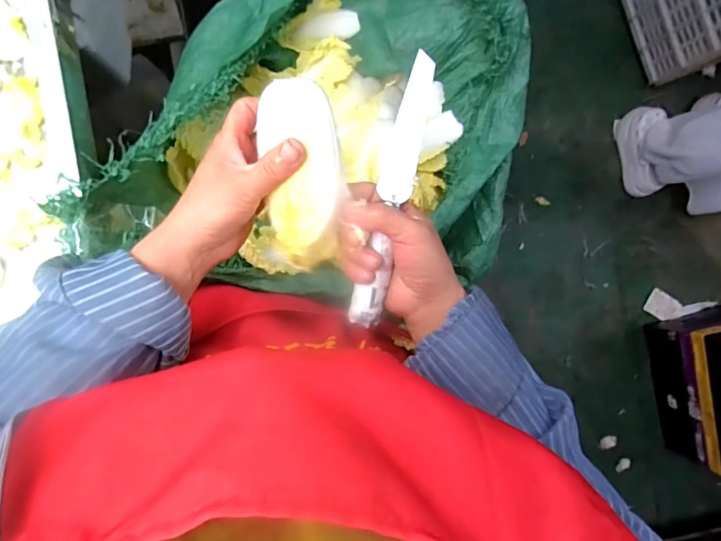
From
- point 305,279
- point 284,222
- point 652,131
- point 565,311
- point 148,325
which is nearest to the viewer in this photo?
point 148,325

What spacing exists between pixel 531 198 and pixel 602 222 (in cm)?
21.2

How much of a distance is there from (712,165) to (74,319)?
120.1 centimetres

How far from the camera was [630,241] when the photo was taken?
1219 mm

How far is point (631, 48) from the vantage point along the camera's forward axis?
3.825 feet

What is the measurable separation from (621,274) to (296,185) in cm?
121.6

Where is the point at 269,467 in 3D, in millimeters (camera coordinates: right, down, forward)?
(-32, 69, 151)

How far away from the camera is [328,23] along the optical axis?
0.614 meters

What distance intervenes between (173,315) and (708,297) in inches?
55.92

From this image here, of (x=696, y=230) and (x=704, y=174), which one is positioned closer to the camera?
(x=704, y=174)

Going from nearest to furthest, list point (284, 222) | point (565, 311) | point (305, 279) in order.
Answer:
point (284, 222) → point (305, 279) → point (565, 311)

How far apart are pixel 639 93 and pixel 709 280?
556 mm

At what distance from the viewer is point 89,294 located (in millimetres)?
278

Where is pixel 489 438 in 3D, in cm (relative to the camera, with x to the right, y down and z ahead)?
(6.1, 7.9, 20.3)

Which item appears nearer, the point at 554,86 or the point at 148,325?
the point at 148,325

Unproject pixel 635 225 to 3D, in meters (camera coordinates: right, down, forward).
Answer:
(0.775, -0.126, 1.214)

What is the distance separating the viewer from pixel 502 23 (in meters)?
0.480

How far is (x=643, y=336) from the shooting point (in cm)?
123.1

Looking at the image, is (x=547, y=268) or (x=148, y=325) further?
(x=547, y=268)

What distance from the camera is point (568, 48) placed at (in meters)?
1.138

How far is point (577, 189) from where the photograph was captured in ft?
3.917

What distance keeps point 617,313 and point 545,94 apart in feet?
2.132

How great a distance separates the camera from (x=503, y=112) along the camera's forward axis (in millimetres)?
526
